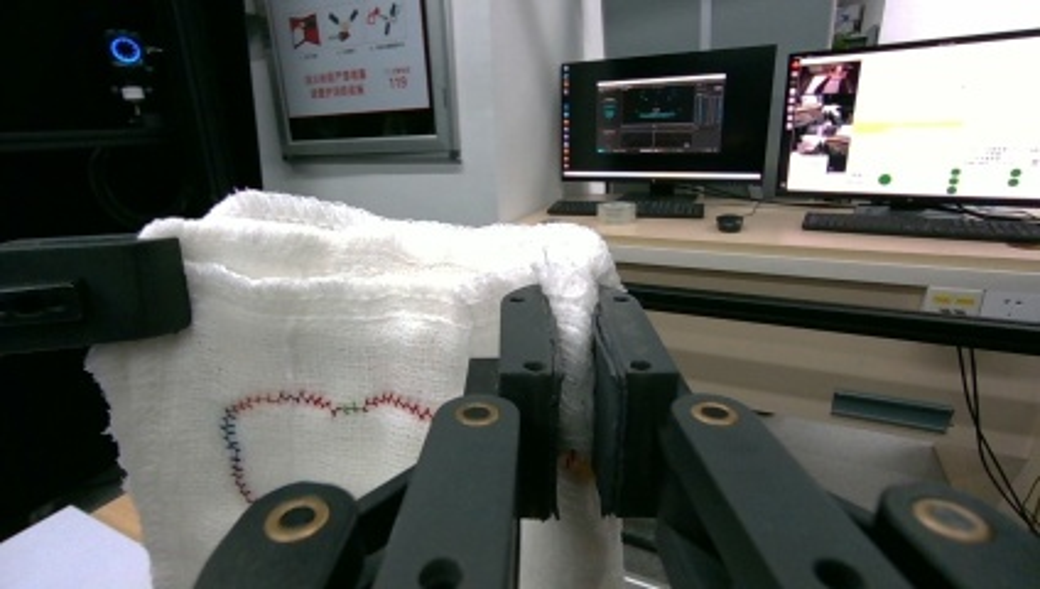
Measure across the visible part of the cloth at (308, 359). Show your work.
Real span ≈ 13.3 cm
Edge pixels: (111, 421), (612, 265)
Span in pixels = sqrt((612 - 111)^2 + (421 - 265)^2) = 525 px
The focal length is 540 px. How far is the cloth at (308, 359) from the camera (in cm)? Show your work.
Distance = focal length * real span / span in pixels = 540 * 13.3 / 525 = 13.7 cm
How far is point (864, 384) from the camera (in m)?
1.16
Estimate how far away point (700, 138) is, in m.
1.51
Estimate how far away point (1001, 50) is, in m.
1.12
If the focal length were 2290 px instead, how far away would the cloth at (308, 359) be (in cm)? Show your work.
Distance = focal length * real span / span in pixels = 2290 * 13.3 / 525 = 58.0 cm
